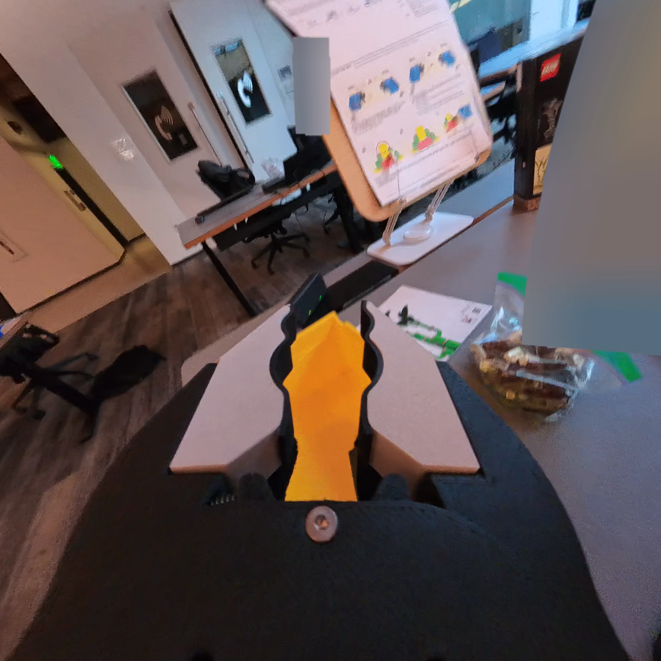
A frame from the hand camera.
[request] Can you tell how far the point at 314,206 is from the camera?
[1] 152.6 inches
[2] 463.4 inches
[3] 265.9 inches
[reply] [1] 152.6 inches
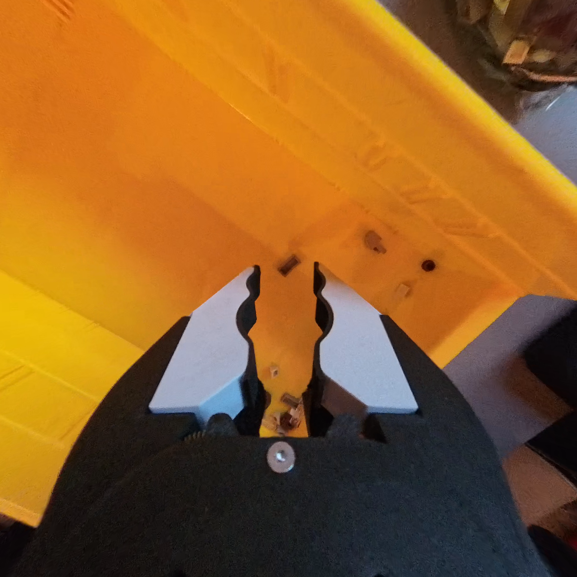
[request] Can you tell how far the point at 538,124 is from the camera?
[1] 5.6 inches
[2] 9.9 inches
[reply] [1] 5.6 inches
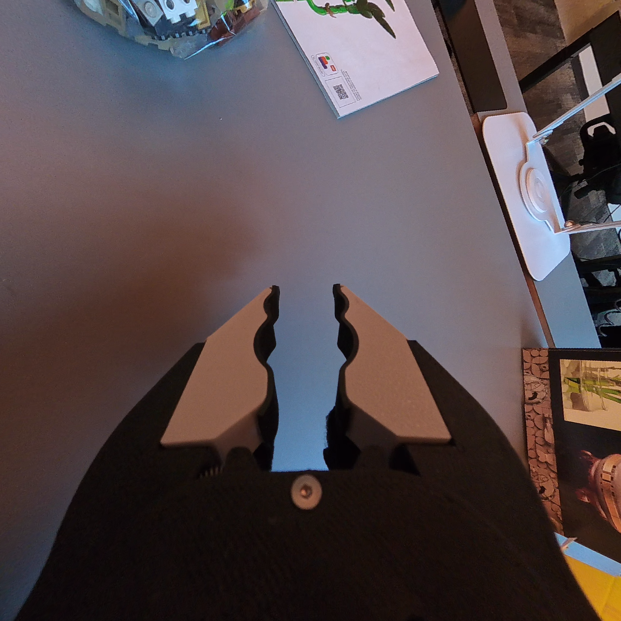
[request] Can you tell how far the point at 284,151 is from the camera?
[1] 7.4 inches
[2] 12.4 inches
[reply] [1] 7.4 inches
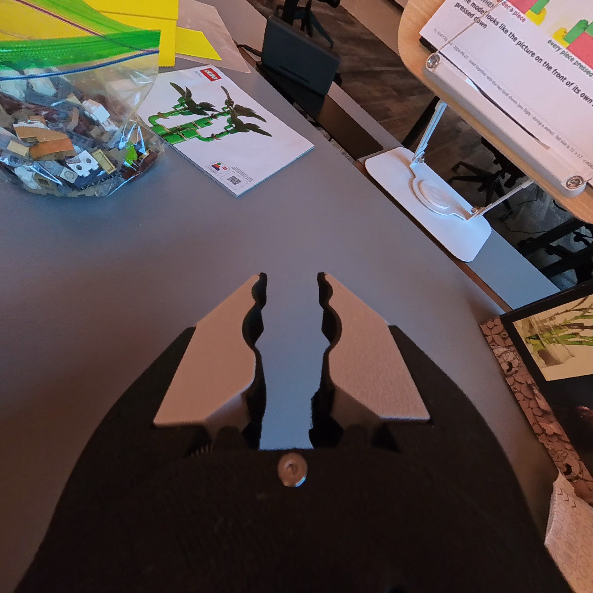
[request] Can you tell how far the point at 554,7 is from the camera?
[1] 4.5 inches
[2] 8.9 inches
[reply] [2] 8.9 inches
